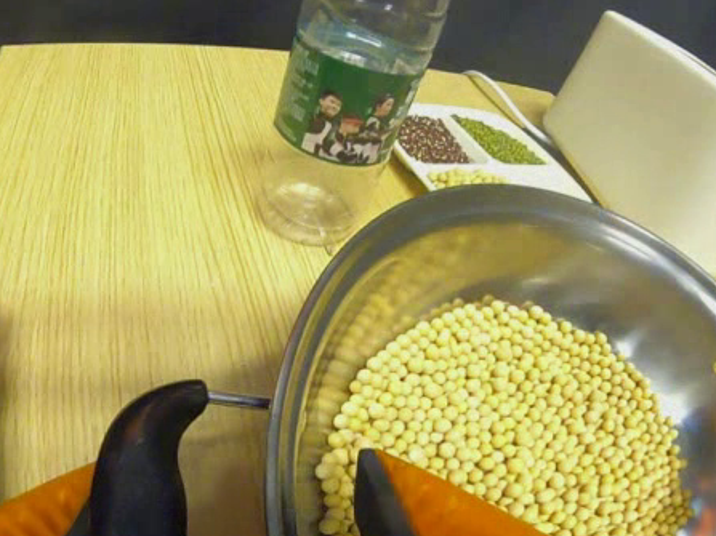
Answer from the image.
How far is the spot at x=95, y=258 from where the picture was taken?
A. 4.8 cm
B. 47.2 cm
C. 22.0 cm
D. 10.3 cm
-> C
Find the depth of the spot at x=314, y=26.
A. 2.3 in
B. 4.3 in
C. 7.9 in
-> C
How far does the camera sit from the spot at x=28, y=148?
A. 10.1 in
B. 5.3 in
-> A
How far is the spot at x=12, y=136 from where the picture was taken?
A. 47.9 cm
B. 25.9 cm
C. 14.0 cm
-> B
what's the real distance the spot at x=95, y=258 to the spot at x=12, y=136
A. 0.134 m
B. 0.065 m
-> A
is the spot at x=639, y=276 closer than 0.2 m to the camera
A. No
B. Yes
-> A
